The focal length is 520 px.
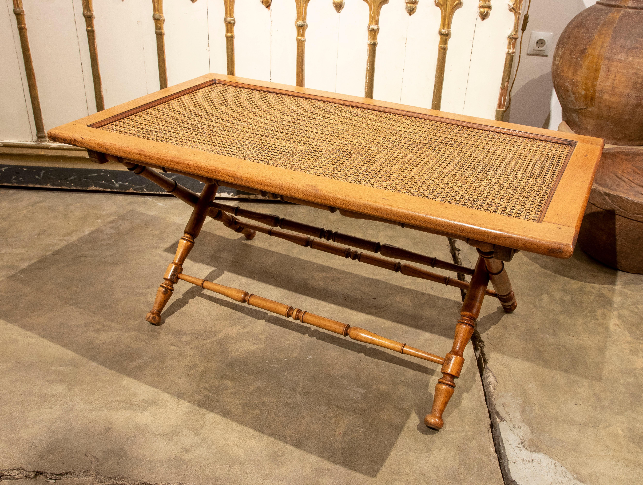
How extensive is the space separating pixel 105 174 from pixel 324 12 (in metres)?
1.54

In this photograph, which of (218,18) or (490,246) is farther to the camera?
(218,18)

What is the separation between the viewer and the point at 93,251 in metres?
2.48

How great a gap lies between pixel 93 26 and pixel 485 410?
264 centimetres

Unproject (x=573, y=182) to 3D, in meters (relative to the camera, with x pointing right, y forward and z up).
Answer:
(0.69, 1.42, 0.17)

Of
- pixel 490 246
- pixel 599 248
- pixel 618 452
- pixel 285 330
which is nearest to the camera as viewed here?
pixel 490 246

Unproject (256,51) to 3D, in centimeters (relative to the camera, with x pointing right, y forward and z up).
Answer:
(-35, 279, 103)

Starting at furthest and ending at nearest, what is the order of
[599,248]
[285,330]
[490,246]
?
1. [599,248]
2. [285,330]
3. [490,246]

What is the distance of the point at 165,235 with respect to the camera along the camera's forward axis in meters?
2.66

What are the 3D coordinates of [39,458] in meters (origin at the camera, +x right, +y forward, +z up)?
(-0.81, 1.49, -0.62)

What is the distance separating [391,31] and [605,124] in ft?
3.88

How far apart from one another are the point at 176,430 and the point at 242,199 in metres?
1.73

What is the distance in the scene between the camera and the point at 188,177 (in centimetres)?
309

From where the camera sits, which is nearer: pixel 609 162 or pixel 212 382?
pixel 212 382

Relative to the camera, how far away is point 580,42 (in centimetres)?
254

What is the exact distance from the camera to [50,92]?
287cm

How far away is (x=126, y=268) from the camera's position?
2375mm

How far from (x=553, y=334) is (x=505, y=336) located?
0.20m

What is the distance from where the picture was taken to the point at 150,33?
274 centimetres

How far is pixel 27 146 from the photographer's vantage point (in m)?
2.93

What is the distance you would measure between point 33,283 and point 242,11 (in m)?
1.68

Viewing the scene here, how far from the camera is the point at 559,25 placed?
2982mm

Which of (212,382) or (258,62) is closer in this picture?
(212,382)
